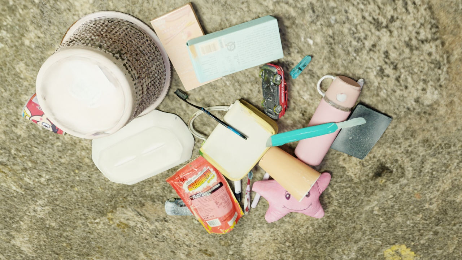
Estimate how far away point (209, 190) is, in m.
0.798
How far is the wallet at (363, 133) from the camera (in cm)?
74.2
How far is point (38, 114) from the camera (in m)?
0.693
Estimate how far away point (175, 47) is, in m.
0.648
